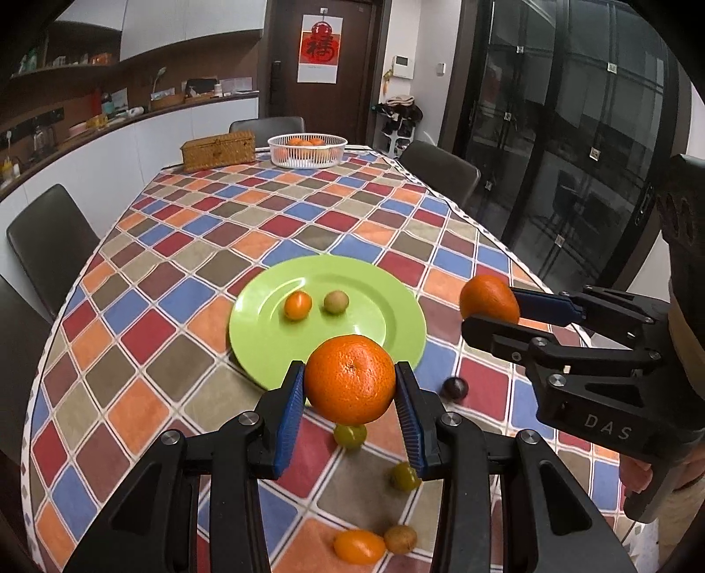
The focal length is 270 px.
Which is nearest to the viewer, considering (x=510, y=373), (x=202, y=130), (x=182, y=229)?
(x=510, y=373)

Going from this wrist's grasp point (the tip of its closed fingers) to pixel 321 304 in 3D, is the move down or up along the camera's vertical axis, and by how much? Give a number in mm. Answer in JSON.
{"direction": "up", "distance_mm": 29}

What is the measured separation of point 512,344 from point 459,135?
6.531 feet

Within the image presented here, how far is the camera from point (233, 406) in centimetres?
22.5

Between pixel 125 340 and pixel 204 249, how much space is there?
205mm

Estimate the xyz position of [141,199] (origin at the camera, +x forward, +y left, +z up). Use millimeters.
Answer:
(567, 595, 288)

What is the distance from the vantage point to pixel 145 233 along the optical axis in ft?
1.419

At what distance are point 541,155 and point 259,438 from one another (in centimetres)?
160.4

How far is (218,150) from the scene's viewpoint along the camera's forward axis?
70.2 cm

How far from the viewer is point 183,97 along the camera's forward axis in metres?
1.204

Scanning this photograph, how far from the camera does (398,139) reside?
187.0 centimetres

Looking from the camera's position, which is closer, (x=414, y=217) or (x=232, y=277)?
(x=232, y=277)

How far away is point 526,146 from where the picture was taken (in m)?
1.096

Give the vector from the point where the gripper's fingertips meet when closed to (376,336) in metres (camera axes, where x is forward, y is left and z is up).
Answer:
(0.168, -0.031, -0.006)

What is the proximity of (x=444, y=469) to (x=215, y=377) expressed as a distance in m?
0.246

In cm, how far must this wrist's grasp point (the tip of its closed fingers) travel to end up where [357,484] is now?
13.1

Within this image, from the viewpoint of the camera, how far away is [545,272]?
1.174 m

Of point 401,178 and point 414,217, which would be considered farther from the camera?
point 401,178

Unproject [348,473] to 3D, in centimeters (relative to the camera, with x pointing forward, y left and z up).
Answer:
(19.4, 0.1, -14.5)

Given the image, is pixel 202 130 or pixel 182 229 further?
pixel 202 130

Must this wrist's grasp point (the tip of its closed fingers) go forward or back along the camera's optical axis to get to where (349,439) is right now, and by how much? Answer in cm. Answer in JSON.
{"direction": "forward", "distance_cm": 6.7}

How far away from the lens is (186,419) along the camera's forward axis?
0.205 m

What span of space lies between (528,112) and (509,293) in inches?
63.63

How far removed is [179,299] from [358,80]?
239.9cm

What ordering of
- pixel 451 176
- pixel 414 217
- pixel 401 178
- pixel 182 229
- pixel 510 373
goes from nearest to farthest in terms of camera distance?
pixel 510 373, pixel 182 229, pixel 414 217, pixel 451 176, pixel 401 178

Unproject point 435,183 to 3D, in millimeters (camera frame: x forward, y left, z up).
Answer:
(712, -250, 338)

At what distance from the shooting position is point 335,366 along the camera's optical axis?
3.84 inches
